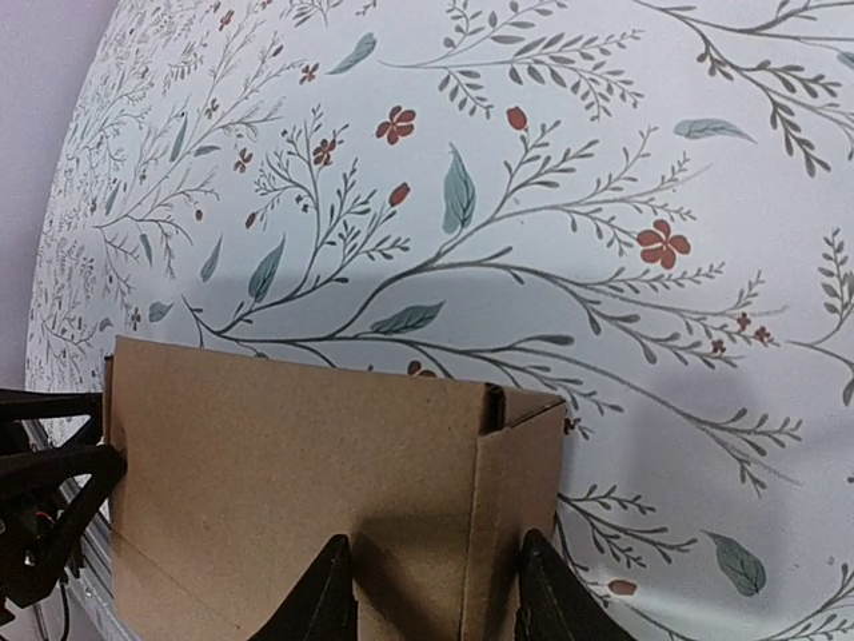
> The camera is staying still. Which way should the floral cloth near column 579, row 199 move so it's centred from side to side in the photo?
left
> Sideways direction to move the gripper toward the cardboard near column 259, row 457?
left
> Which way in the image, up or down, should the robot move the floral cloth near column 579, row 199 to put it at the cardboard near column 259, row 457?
down
